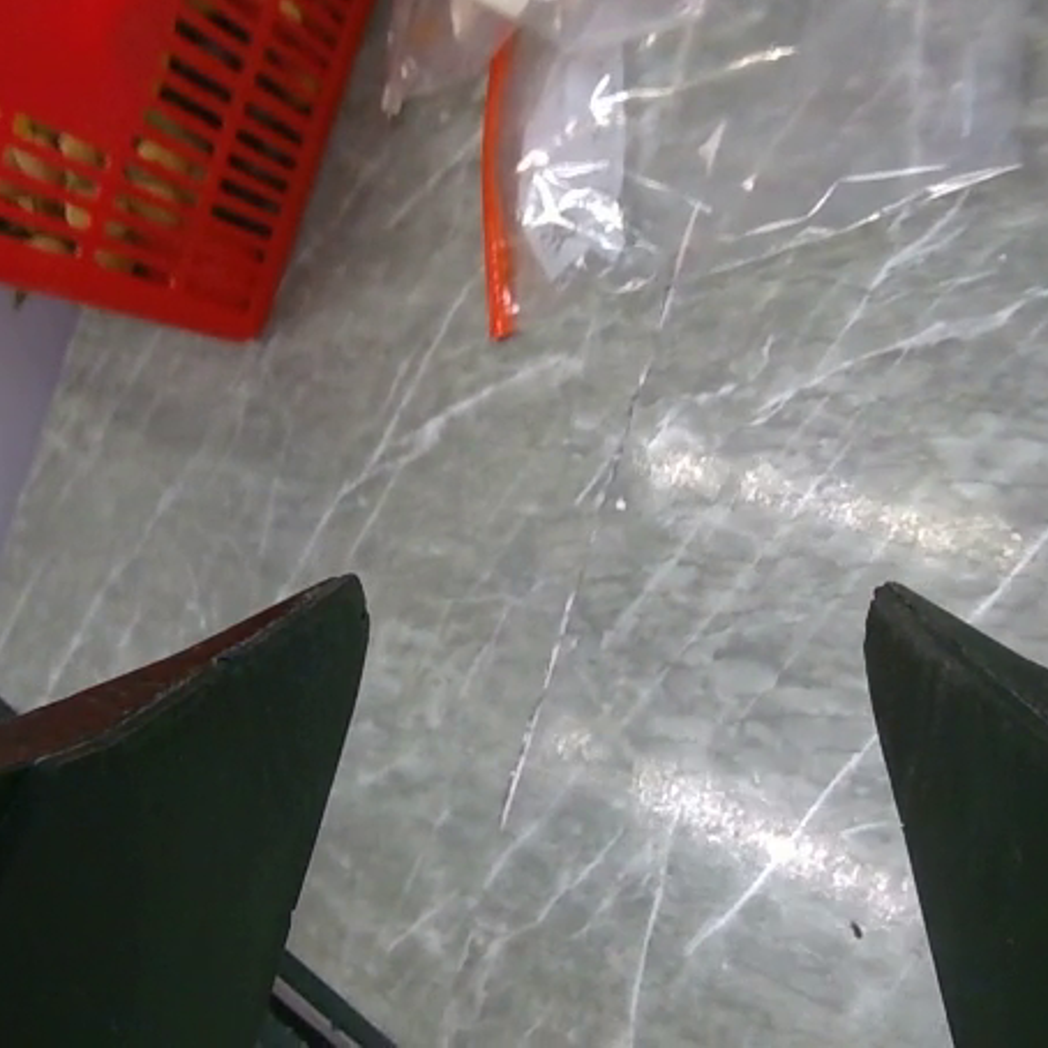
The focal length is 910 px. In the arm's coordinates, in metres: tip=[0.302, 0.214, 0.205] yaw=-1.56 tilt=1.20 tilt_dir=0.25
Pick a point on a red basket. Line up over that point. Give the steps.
Red basket: pixel (111, 107)
Where the gripper would land: (933, 667)
Error right in the picture ≈ -0.326 m
Error up in the picture ≈ 0.265 m
Picture right, in the arm's axes = (cos(yaw), sin(yaw)) = (cos(-1.56), sin(-1.56)) = (0.011, -1.000)
Picture up, in the arm's axes = (-sin(yaw), cos(yaw)) = (1.000, 0.011)
Move = error right · picture right + error up · picture up = -0.326 · (0.011, -1.000) + 0.265 · (1.000, 0.011) = (0.261, 0.329) m
Target = tip + move = (0.302, 0.214) + (0.261, 0.329) = (0.563, 0.543) m
Length of the move = √(0.261² + 0.329²) = 0.420 m
Already lined up (within 0.02 m)? 0.420 ≥ 0.02, so no
